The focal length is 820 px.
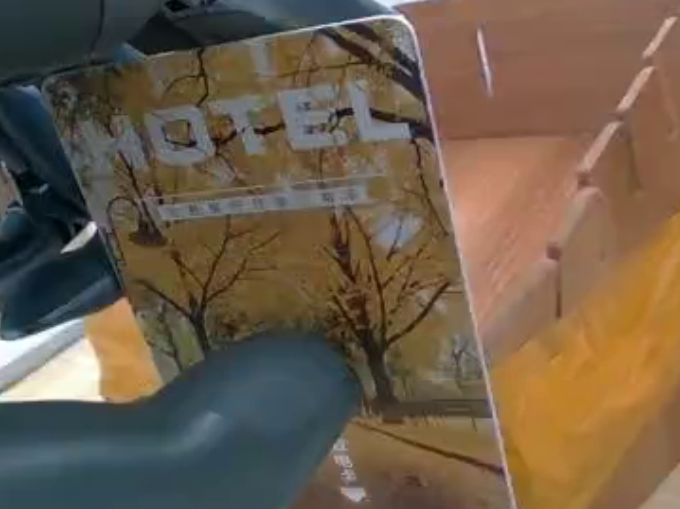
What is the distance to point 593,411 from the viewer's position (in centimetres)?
20.4

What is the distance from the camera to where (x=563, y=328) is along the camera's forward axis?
196 mm

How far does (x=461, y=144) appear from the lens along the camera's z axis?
357mm

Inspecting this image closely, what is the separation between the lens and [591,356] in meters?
0.204

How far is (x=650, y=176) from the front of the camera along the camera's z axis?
8.53 inches

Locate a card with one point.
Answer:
(296, 258)
